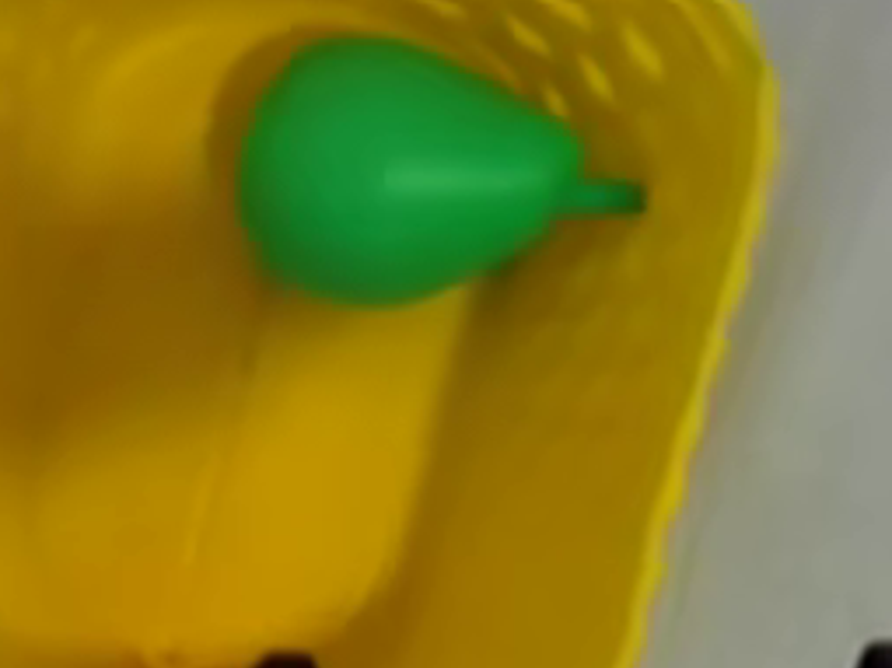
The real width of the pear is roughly 7 centimetres.
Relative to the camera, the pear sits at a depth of 30 centimetres.
